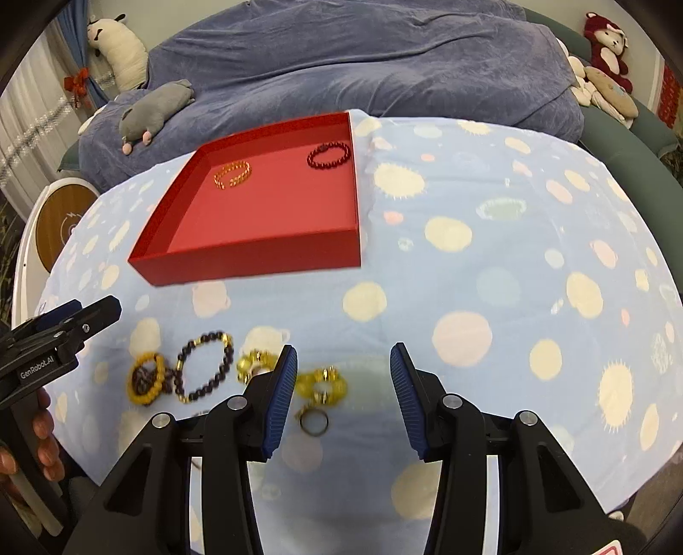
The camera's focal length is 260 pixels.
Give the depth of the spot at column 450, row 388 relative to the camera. 16 cm.
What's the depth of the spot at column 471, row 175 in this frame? Its depth is about 28 cm.
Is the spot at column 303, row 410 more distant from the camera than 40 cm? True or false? false
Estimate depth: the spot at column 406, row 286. I'd say 21 cm.
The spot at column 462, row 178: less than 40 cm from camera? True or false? true
